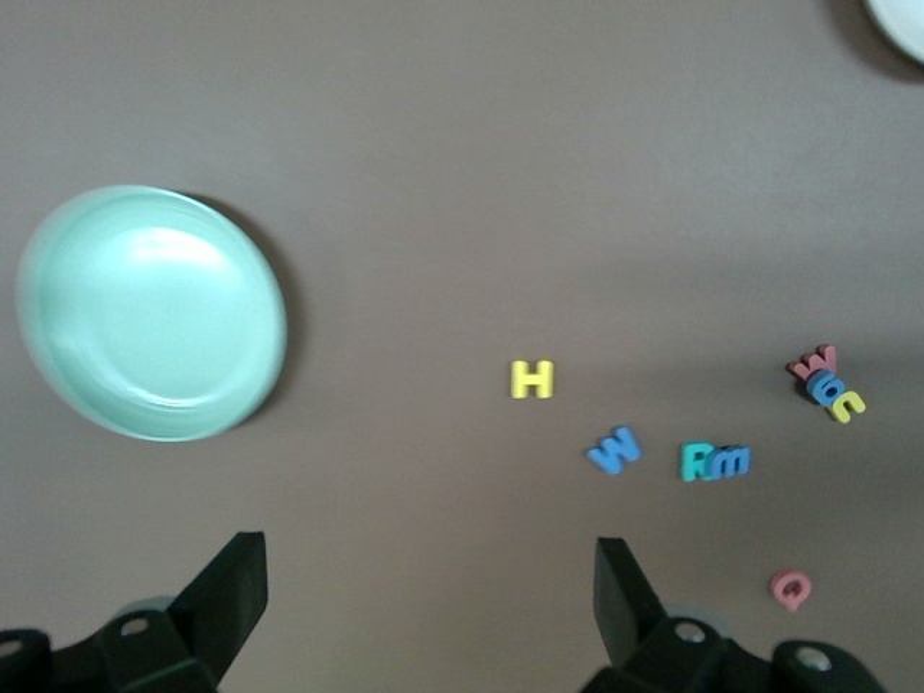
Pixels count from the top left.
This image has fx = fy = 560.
[request] distance camera the green plate at pixel [152, 311]
[reply] Approximately 448 mm
[request] The gripper must shift which way to line up with the green plate at pixel [152, 311], left or right?
[reply] Left
[request] Please report the up or down distance, in the wrist camera image, between the gripper's pointing line and the green plate at pixel [152, 311].
[reply] 71 mm up
